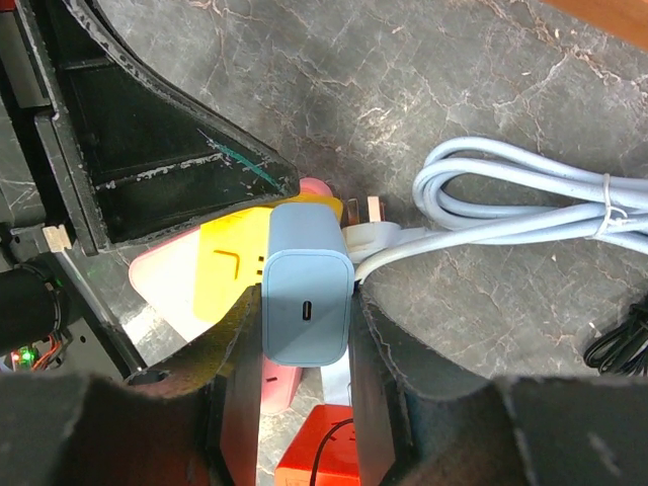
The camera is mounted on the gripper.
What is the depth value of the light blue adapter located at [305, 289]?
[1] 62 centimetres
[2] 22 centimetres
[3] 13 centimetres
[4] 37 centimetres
[3] 13 centimetres
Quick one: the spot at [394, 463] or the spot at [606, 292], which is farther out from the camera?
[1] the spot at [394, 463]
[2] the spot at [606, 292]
[2] the spot at [606, 292]
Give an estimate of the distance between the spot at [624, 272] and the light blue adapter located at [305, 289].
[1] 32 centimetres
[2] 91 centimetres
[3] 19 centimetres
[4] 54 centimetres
[3] 19 centimetres
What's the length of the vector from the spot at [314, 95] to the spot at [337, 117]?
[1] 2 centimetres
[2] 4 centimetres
[1] 2 centimetres
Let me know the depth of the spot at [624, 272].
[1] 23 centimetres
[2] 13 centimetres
[1] 23 centimetres
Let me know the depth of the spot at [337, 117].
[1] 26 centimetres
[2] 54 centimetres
[1] 26 centimetres
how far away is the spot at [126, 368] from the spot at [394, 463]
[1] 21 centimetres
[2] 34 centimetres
[2] 34 centimetres
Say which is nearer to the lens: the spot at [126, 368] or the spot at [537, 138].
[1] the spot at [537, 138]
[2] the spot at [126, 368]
[1] the spot at [537, 138]
